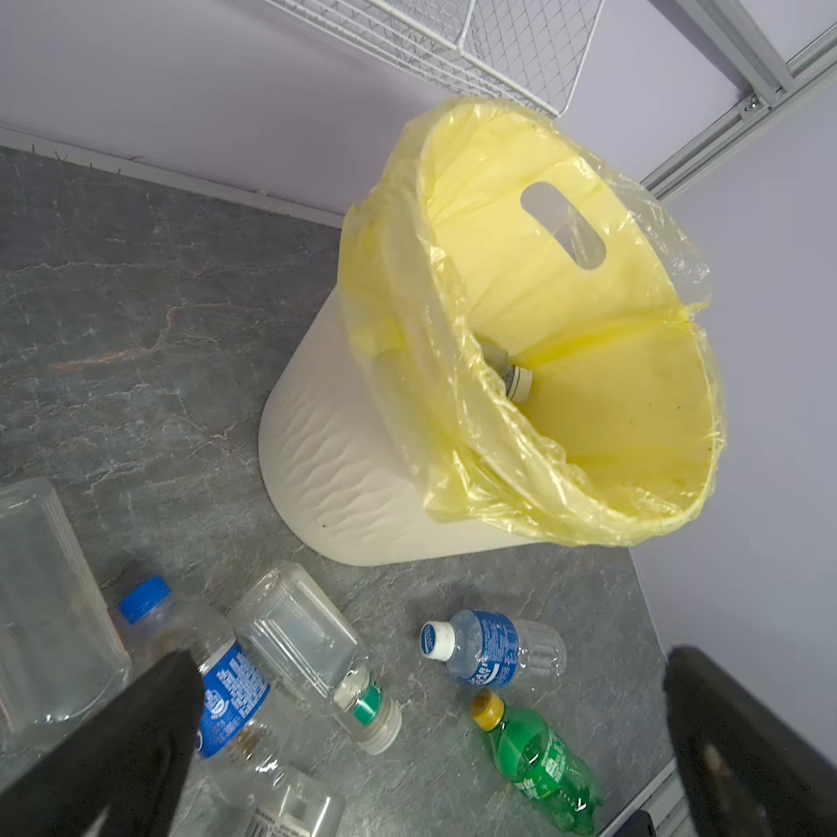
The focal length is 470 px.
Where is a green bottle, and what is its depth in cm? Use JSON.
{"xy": [552, 777], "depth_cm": 43.9}
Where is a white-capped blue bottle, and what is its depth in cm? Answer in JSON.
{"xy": [501, 652], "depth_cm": 44.8}
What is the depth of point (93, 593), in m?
0.29
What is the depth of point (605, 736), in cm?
57.3
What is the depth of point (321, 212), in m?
0.59
